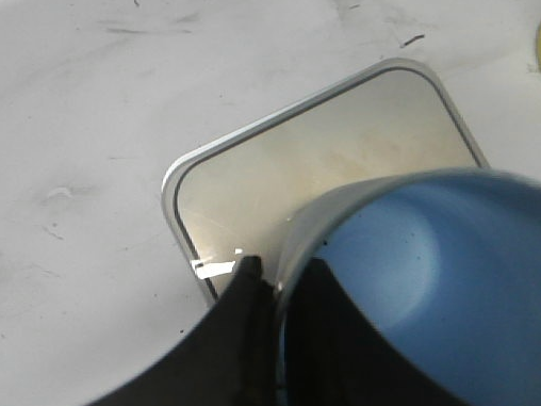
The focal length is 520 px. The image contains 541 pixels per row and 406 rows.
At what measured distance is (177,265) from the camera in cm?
26.9

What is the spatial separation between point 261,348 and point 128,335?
19.8cm

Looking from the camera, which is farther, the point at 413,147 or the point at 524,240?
the point at 413,147

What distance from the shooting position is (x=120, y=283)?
0.878 ft

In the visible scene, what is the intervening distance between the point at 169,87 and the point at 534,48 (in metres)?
0.20

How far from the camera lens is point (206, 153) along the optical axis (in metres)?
0.23

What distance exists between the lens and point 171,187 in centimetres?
23.4

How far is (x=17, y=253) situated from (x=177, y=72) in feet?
0.40

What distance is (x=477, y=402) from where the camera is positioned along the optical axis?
0.15 metres

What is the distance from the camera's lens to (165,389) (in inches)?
2.75

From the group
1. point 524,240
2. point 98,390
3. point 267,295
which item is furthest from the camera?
point 98,390

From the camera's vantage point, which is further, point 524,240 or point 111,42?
point 111,42

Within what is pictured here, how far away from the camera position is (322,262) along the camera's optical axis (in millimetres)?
124

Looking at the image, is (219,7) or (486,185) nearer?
(486,185)

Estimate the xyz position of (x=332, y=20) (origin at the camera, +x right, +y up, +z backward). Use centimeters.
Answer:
(3.4, 10.0, -28.1)

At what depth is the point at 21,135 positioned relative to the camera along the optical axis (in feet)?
0.90

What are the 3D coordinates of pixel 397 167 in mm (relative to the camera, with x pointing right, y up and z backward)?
(58, 16, -234)

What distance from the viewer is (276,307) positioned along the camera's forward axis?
0.347 feet

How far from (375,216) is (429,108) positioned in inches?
3.08

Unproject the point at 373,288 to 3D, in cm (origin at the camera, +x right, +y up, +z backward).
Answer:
(3.7, -3.1, -19.0)

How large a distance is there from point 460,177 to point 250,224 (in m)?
0.10

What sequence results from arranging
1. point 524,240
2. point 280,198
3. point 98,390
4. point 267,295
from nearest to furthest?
point 267,295 < point 524,240 < point 280,198 < point 98,390

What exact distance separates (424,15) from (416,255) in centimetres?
16.0
